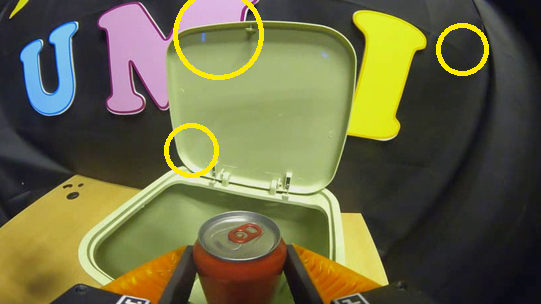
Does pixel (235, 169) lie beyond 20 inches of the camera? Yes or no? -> No.
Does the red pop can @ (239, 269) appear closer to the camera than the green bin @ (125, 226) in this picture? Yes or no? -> Yes.
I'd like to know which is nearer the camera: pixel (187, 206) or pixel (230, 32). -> pixel (230, 32)
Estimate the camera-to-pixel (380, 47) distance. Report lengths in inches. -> 12.0
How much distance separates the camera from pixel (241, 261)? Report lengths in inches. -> 4.1
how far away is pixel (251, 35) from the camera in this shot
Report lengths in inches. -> 7.0
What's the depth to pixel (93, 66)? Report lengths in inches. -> 12.9
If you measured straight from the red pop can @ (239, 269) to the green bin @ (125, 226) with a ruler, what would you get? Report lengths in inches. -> 5.6
